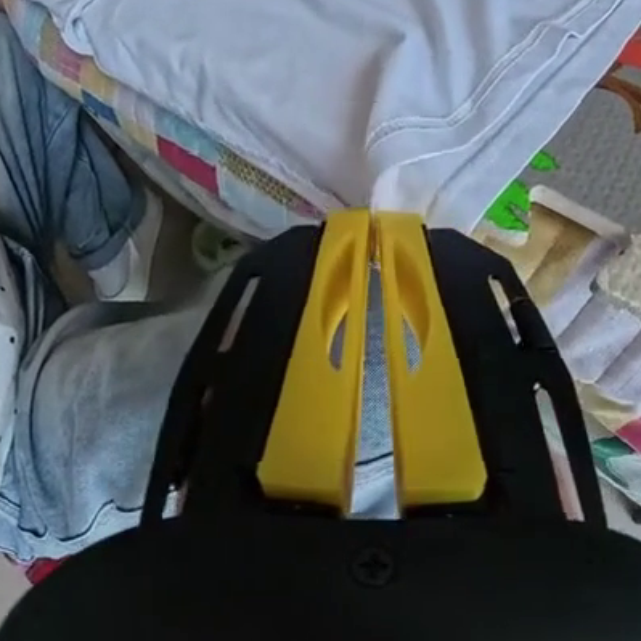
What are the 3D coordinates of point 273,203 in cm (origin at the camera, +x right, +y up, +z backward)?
(-3.6, 8.6, -32.9)

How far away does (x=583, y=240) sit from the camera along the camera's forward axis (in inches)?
8.22

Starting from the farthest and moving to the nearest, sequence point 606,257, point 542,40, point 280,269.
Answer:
1. point 542,40
2. point 606,257
3. point 280,269

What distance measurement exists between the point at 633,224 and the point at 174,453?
0.746 feet

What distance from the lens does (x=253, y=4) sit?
12.80 inches

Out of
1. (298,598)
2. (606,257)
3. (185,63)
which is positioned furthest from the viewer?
(185,63)

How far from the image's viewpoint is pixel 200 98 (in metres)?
0.306

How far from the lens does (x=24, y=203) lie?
665mm

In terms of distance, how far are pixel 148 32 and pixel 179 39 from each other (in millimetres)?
44

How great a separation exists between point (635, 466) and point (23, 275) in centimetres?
70.5

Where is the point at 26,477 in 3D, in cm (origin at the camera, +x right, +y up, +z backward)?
(-29.7, -17.2, -40.7)

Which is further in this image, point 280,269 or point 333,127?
point 333,127

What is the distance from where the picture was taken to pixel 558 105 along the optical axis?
8.90 inches

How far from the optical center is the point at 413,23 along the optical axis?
0.917 feet

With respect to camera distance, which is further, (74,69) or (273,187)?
(74,69)

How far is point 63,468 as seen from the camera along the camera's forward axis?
1.256ft

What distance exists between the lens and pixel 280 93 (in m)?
0.278

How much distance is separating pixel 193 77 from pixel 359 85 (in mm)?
138

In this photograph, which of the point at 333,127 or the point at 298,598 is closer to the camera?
the point at 298,598

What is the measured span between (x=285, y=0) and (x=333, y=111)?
0.154 metres

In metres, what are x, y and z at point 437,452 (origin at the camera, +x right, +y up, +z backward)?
(0.017, -0.021, -0.068)

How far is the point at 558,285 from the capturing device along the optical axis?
225 mm

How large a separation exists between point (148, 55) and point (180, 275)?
746 millimetres
